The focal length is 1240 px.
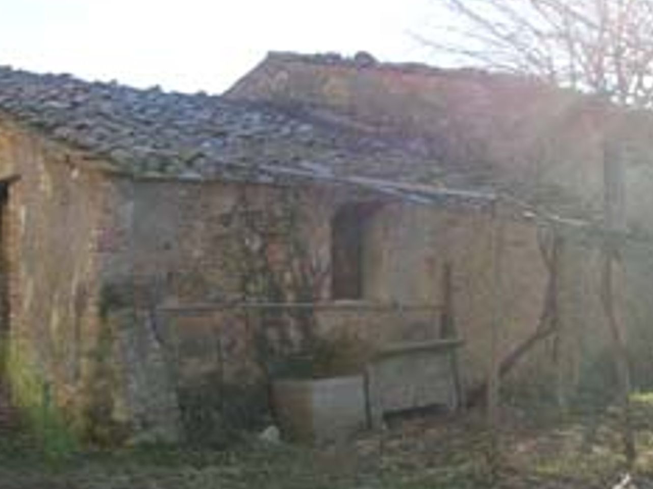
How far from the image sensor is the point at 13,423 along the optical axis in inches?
504

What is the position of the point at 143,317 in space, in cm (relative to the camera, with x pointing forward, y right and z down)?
(1169, -174, 69)

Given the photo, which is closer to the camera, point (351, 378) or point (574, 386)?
point (351, 378)

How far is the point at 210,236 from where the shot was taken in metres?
12.7

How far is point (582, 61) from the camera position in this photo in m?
14.0

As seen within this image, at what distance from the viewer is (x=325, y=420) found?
40.0 feet

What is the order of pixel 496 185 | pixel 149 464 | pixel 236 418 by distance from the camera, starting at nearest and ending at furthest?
pixel 149 464 < pixel 236 418 < pixel 496 185

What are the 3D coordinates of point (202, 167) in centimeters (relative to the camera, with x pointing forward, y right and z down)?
(1244, -125, -78)

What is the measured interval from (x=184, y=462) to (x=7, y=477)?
61.6 inches

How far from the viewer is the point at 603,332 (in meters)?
17.3

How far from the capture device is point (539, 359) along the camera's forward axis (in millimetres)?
15847

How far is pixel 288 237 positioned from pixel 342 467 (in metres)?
3.52

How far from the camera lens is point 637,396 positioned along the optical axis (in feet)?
53.5

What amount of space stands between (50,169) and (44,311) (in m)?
1.50

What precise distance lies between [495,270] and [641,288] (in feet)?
27.3

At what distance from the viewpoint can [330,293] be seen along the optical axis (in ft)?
45.0

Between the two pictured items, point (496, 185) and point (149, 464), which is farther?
point (496, 185)

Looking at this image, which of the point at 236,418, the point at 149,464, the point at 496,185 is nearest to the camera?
the point at 149,464

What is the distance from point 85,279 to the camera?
12143mm

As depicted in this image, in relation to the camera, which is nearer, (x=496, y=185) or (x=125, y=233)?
(x=125, y=233)

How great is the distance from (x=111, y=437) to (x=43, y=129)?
11.2 ft

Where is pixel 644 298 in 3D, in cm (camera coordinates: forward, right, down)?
(1842, 471, 81)

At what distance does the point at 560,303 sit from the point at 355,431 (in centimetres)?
390
